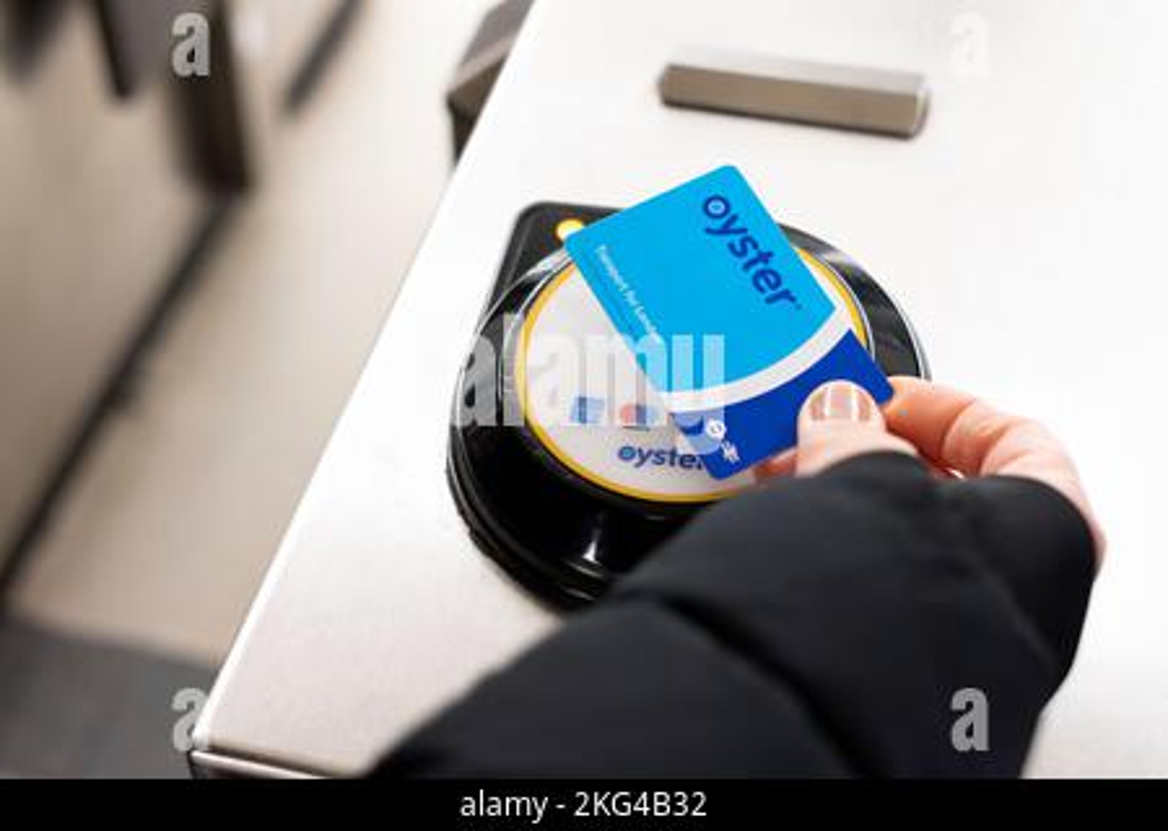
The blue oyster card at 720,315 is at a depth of 56.6 cm.
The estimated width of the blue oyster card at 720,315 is 5.0 cm.
